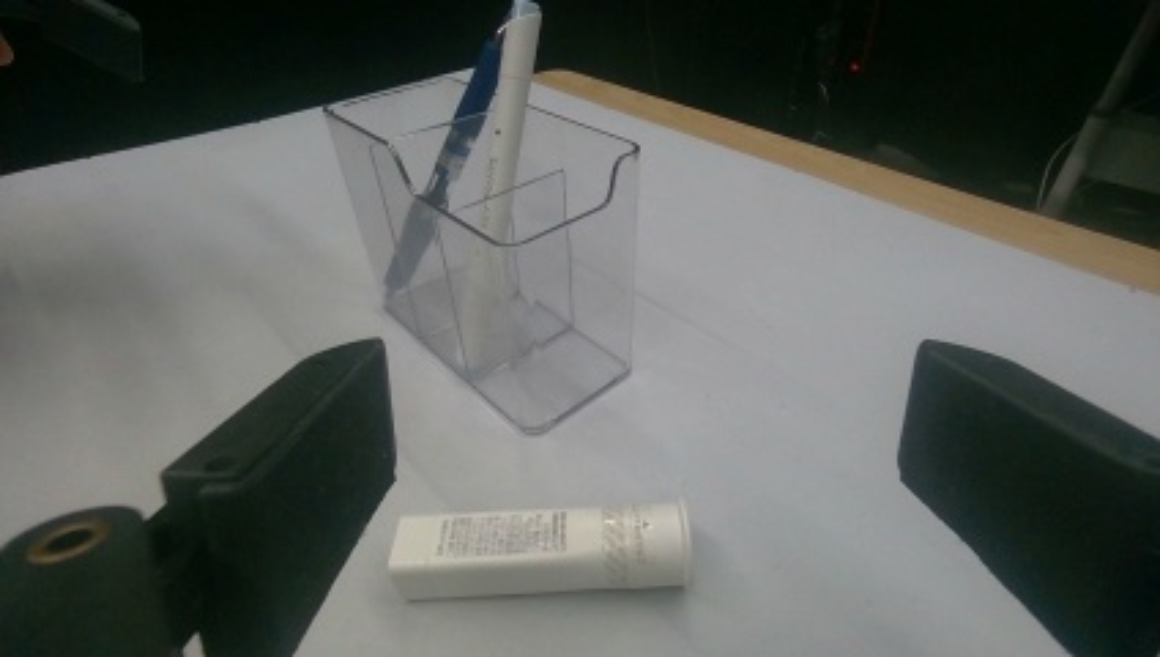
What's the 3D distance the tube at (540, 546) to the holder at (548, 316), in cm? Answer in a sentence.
The tube at (540, 546) and the holder at (548, 316) sit about 7.6cm from each other.
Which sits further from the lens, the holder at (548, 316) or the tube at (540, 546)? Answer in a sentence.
When the tube at (540, 546) and the holder at (548, 316) are compared by camera distance, the farther is the holder.
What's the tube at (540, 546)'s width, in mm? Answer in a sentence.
The span of the tube at (540, 546) from edge to edge is 24mm.
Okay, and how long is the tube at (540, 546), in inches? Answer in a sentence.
The overall length of the tube at (540, 546) works out to 3.5in.
